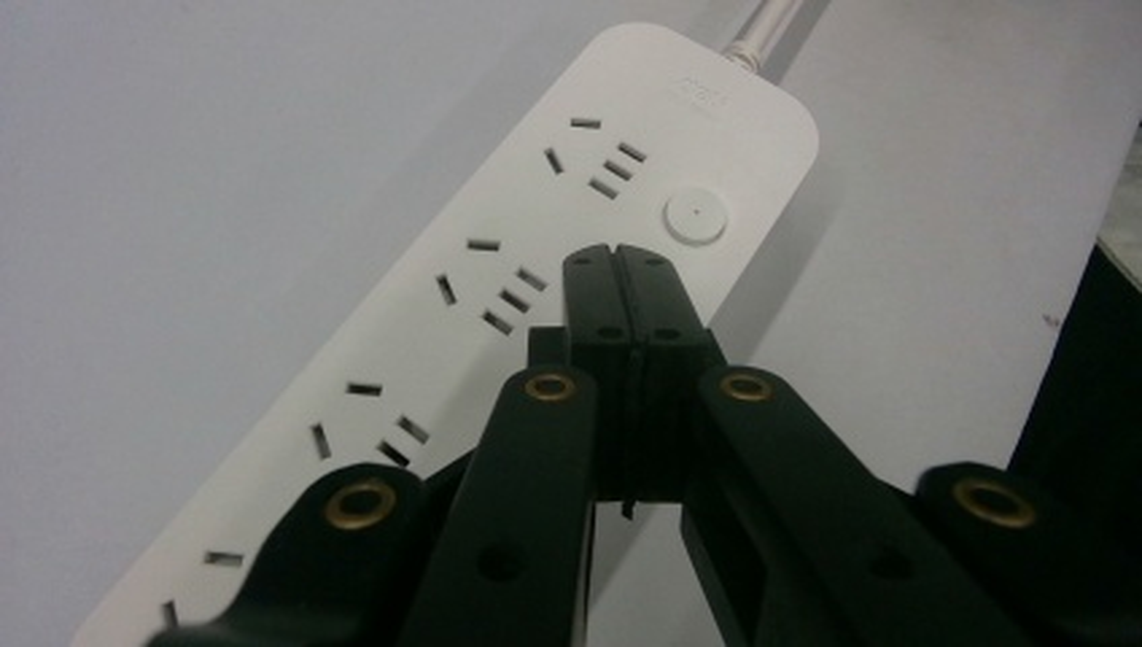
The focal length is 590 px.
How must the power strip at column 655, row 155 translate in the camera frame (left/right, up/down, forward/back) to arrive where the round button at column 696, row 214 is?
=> right: 0.9 cm; down: 1.6 cm; back: 0.7 cm
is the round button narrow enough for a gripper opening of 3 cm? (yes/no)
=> yes
